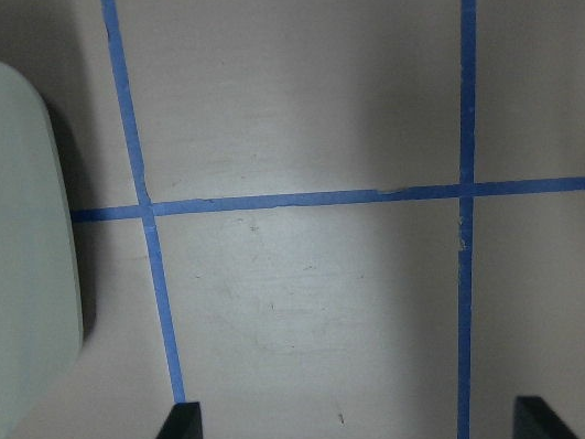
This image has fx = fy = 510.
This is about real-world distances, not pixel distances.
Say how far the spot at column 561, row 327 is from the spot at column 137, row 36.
About 38.4cm

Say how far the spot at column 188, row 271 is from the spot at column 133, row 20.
About 18.8cm

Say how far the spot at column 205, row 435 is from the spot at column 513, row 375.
About 26.9cm

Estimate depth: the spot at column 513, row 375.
About 40.6cm

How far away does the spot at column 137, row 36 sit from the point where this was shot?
About 36.4cm

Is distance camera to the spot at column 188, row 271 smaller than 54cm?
Yes

